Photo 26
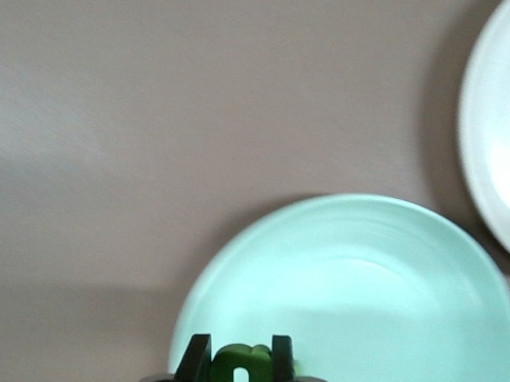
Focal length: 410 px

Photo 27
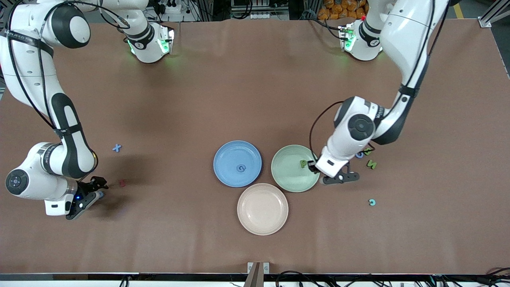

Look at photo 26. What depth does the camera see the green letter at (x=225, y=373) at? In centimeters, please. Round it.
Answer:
15cm
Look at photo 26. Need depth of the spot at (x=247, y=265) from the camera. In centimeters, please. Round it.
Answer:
22cm
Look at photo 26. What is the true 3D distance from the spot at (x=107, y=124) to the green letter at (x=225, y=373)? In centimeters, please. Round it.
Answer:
15cm
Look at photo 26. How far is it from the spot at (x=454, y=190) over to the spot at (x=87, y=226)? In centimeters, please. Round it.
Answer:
22cm
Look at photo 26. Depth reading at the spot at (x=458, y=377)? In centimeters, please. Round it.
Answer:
24cm
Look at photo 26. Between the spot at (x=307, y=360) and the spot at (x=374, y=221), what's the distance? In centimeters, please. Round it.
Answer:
9cm
